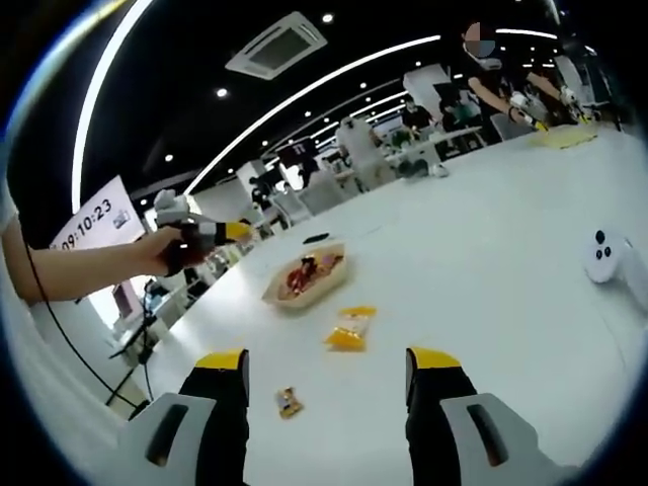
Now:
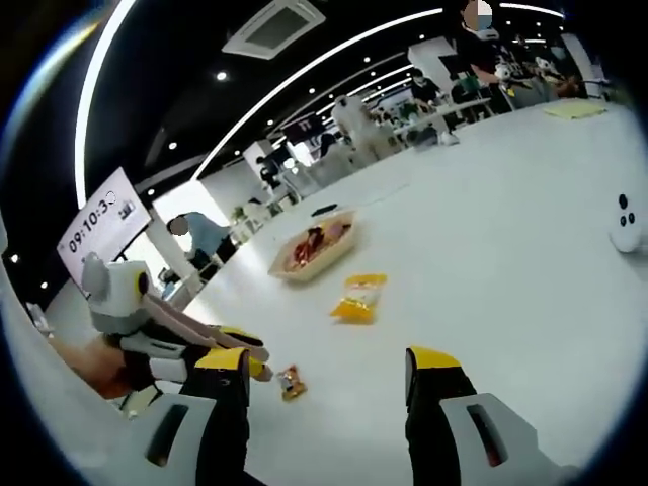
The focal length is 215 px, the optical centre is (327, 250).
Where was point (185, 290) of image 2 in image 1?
[173, 304]
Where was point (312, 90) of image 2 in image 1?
[308, 113]
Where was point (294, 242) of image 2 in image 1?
[287, 270]
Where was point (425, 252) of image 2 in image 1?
[413, 287]
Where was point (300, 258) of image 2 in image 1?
[293, 287]
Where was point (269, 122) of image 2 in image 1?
[264, 142]
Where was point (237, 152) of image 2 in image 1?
[230, 170]
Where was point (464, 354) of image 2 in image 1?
hidden
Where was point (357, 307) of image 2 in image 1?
[349, 336]
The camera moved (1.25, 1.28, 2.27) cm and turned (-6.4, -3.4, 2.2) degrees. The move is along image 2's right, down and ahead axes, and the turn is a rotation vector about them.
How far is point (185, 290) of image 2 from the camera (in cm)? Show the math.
Match in image 1: (173, 304)
Lens distortion: too large to triangulate
Depth: about 197.7 cm
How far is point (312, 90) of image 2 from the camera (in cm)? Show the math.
Match in image 1: (308, 113)
Lens distortion: too large to triangulate
Depth: about 431.3 cm
